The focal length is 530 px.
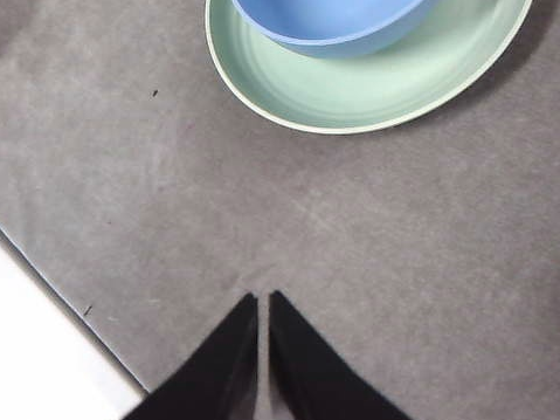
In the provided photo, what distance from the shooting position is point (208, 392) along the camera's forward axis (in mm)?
80

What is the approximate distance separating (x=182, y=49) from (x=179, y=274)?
163mm

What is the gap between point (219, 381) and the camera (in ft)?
0.274

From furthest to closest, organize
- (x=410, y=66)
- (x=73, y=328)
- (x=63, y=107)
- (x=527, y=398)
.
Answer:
(x=63, y=107) → (x=73, y=328) → (x=410, y=66) → (x=527, y=398)

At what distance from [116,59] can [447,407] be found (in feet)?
1.057

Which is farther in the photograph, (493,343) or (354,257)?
(354,257)

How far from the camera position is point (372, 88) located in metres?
0.315

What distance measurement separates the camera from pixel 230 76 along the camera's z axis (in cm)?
33.4

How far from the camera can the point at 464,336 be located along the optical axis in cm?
27.2

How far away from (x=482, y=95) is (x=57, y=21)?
0.337 meters

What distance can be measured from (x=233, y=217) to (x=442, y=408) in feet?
0.513

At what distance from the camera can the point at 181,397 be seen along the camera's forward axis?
7.9 cm

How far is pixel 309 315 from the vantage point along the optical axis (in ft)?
0.986

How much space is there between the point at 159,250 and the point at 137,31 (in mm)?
175

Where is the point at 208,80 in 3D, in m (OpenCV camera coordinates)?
(-0.050, -0.091, 0.363)

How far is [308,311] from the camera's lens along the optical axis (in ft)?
0.988

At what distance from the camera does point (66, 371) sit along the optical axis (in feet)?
1.127

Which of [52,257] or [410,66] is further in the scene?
[52,257]

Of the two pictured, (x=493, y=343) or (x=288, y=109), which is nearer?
(x=493, y=343)

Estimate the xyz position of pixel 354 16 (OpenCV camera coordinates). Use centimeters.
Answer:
(4.7, -12.1, 32.6)

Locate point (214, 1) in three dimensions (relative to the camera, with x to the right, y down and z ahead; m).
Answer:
(-0.044, -0.141, 0.350)

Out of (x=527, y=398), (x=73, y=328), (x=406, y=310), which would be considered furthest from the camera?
(x=73, y=328)

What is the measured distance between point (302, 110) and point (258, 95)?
30 mm
